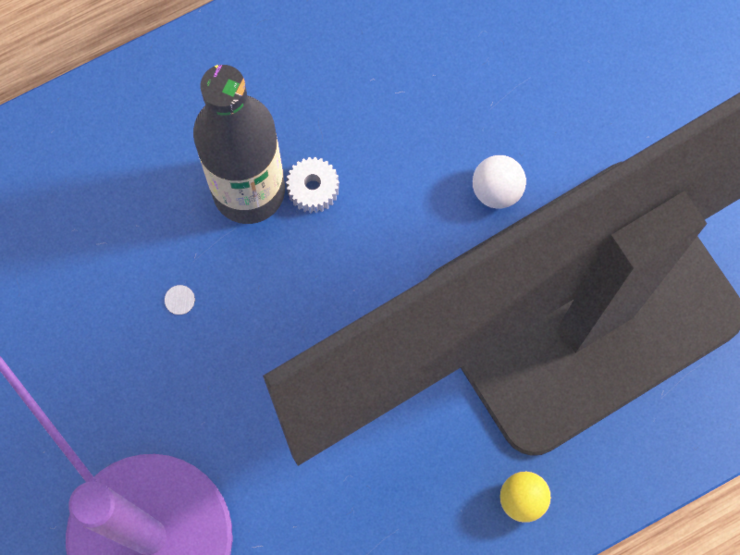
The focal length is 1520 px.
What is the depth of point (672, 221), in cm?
94.7
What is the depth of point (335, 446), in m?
1.193
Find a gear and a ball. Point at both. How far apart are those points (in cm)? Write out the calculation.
Gear: at (310, 174), depth ≈ 122.9 cm
Ball: at (499, 181), depth ≈ 120.2 cm
Difference across the image ≈ 15.0 cm
Depth difference = 122.9 - 120.2 = 2.7 cm
Distance = √(difference across the image² + depth difference²) = √(15.0² + 2.7²) = 15.2 cm
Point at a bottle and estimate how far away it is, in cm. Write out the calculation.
Location: (238, 148)
Opposite edges: (197, 151), (276, 136)
Size in the image = √((276 - 197)² + (151 - 136)²) = 80 px
Real size ≈ 5.7 cm
Distance from the camera = focal length × real size / size in the image = 1520 × 5.7 / 80 = 108.3 cm
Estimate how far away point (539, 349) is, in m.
1.202
